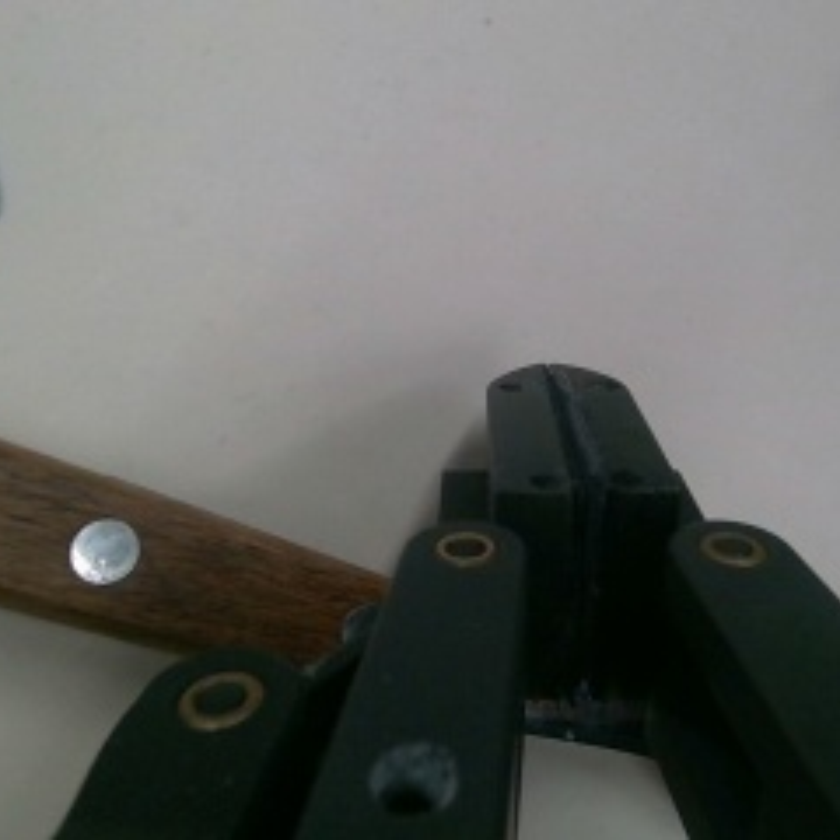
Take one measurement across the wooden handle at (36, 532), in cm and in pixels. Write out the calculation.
Real size ≈ 1.5 cm
Endpoints: (14, 598), (61, 463)
Size in the image = √((61 − 14)² + (598 − 463)²) = 143 px
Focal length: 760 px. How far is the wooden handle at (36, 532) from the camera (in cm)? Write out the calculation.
Depth = focal length × real size / size in the image = 760 × 1.5 / 143 = 8.0 cm
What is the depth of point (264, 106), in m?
0.108
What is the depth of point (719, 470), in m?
0.130
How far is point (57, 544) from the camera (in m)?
0.080
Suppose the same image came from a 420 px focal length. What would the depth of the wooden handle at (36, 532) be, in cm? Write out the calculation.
Depth = focal length × real size / size in the image = 420 × 1.5 / 143 = 4.4 cm
